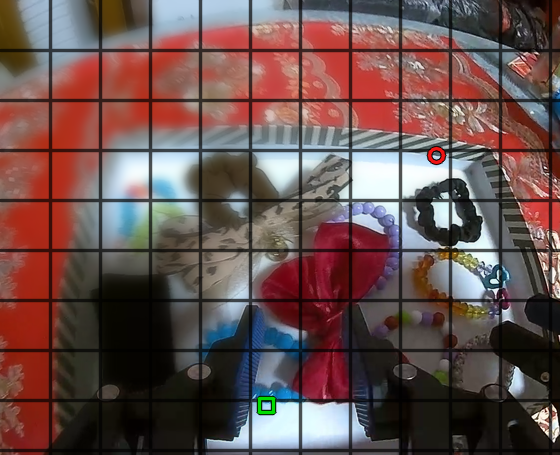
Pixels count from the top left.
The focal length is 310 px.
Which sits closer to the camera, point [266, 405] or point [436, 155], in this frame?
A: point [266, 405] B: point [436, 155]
A: point [266, 405]
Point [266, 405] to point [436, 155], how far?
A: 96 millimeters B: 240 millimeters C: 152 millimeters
B: 240 millimeters
